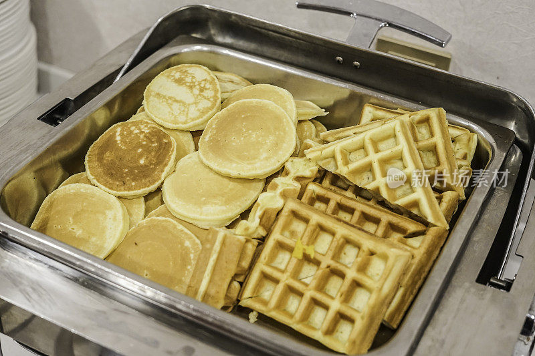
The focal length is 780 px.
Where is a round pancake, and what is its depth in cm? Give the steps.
Position in the image: (207, 194)
Opposite edges: (162, 187), (254, 200)
Apparent span = √((254 − 162)² + (200 − 187)²) = 93 px
Actual span ≈ 8.0 cm
Depth = focal length × actual span ÷ apparent span = 780 × 8.0 ÷ 93 = 67.1 cm
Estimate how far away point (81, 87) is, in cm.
75.3
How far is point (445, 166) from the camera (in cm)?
64.1
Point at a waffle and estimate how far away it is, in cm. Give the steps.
Position in the image: (326, 279)
Opposite edges: (260, 255), (388, 302)
Apparent span = √((388 − 260)² + (302 − 255)²) = 136 px
Actual span ≈ 10.3 cm
Depth = focal length × actual span ÷ apparent span = 780 × 10.3 ÷ 136 = 59.1 cm
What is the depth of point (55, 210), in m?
0.661
